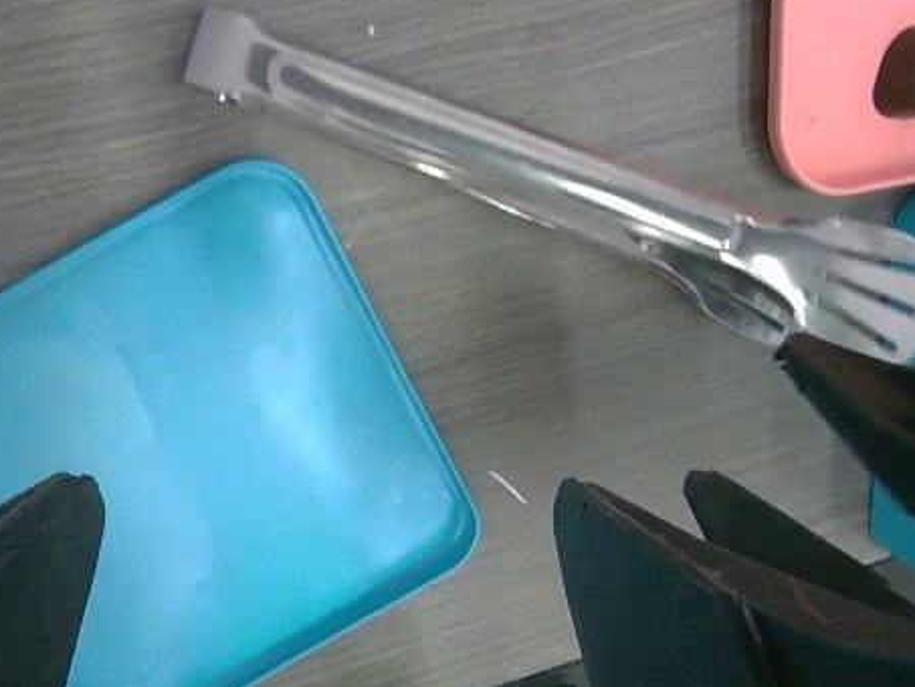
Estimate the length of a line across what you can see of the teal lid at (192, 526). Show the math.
Real size ≈ 18.5 cm
Opposite edges: (43, 270), (276, 669)
Size in the image = √((276 - 43)² + (669 - 270)²) = 462 px
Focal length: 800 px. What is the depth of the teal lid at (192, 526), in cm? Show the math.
Depth = focal length · real size / size in the image = 800 · 18.5 / 462 = 32.0 cm
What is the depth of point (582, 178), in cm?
30.1
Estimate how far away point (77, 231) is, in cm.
27.0
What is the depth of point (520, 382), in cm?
32.3
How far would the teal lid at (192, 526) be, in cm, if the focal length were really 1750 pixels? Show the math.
Depth = focal length · real size / size in the image = 1750 · 18.5 / 462 = 70.1 cm
